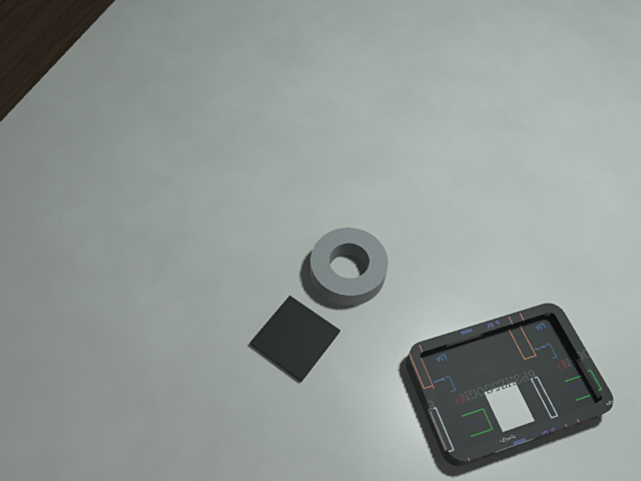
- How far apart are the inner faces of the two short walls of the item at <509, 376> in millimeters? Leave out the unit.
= 112
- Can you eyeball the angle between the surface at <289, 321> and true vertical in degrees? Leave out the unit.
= 90
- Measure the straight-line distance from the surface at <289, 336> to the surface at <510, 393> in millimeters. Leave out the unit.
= 166
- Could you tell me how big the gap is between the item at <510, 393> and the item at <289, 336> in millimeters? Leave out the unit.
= 54
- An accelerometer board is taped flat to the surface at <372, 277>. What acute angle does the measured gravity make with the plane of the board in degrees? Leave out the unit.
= 90
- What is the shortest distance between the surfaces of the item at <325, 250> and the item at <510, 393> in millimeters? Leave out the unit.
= 52
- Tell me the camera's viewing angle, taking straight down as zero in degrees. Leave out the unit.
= 31
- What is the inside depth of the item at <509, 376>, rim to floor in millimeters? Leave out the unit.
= 10
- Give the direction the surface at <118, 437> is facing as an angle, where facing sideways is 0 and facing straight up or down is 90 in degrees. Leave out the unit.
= 90
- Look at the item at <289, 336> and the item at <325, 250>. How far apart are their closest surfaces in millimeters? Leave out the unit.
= 16
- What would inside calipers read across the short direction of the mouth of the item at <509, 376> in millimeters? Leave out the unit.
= 71
